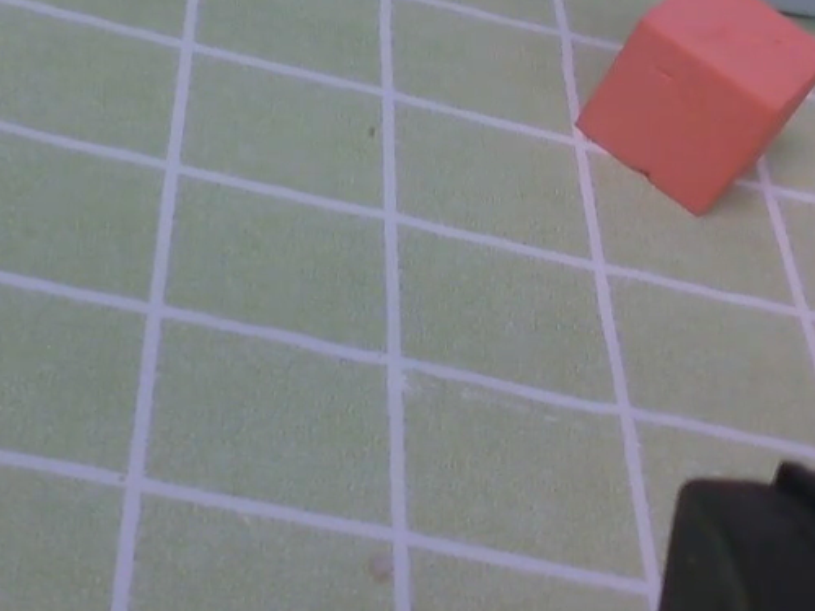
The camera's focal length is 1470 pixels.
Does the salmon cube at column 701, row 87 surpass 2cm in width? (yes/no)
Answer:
Yes.
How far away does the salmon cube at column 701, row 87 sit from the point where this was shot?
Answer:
Approximately 31.1cm.
